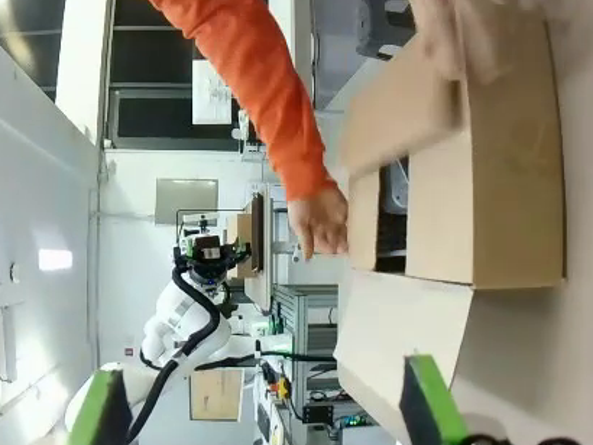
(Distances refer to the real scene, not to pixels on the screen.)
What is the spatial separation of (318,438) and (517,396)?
7.366 feet

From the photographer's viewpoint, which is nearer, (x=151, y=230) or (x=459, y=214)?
(x=459, y=214)

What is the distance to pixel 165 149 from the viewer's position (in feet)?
17.966

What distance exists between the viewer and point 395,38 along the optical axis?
2284 millimetres

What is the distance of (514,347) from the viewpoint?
1.646 feet

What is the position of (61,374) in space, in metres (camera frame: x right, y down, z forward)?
(-1.970, 1.305, 3.990)

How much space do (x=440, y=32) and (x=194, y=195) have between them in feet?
17.247

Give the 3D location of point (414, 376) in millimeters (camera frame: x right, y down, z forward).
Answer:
(31, 40, 131)

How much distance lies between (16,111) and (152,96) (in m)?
2.281

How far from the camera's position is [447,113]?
425 millimetres

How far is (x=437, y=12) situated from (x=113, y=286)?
5360 mm

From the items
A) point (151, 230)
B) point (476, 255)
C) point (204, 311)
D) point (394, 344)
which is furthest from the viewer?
point (151, 230)

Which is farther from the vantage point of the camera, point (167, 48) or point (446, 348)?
point (167, 48)

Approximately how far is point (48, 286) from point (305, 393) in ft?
8.380

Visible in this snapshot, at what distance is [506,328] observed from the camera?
518mm

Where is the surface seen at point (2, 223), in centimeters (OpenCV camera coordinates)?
(-192.8, 0.3, 306.2)

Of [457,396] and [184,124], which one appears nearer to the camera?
[457,396]

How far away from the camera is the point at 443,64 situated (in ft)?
1.296

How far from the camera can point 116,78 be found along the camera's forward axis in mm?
5424

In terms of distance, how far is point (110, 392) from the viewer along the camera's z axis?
4.77 inches

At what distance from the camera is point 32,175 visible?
143.10 inches

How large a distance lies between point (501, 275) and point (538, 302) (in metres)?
0.093

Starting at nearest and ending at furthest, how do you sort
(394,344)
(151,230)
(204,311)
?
(394,344)
(204,311)
(151,230)
